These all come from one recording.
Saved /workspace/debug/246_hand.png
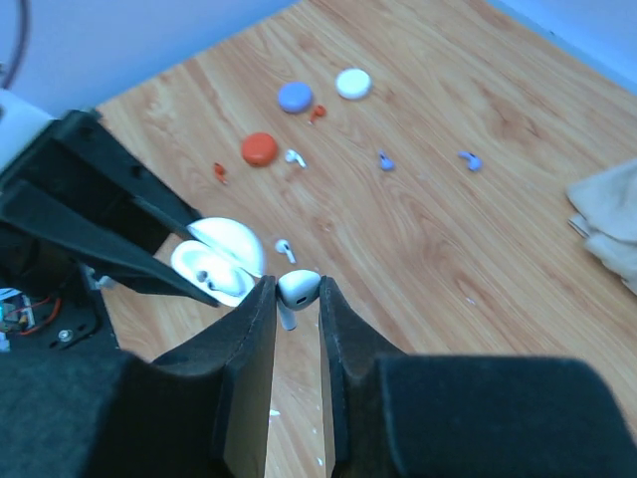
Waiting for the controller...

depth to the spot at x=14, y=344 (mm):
454
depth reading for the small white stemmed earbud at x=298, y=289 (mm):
138
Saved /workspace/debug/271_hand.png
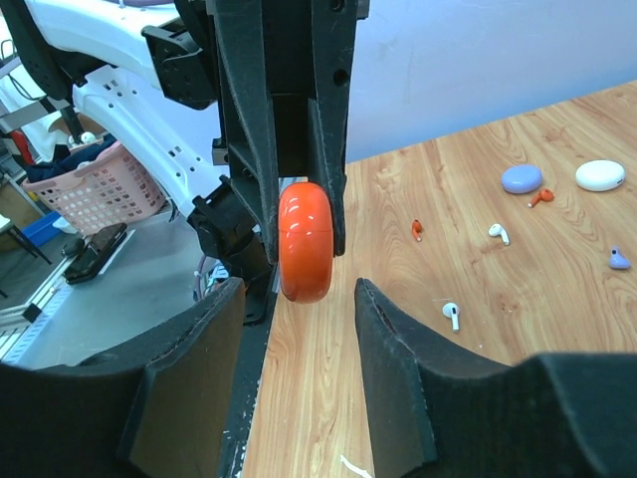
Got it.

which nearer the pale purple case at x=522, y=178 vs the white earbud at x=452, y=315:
white earbud
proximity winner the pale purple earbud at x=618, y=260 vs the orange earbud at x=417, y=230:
pale purple earbud
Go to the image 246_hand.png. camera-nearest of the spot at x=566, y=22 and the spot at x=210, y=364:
spot at x=210, y=364
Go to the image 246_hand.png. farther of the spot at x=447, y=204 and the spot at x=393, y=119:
spot at x=393, y=119
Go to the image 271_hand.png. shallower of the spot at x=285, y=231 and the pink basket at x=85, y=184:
spot at x=285, y=231
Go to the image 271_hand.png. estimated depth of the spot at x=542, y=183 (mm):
517
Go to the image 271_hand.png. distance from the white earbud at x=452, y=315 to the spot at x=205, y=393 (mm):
349
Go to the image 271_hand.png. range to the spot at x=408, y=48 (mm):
656
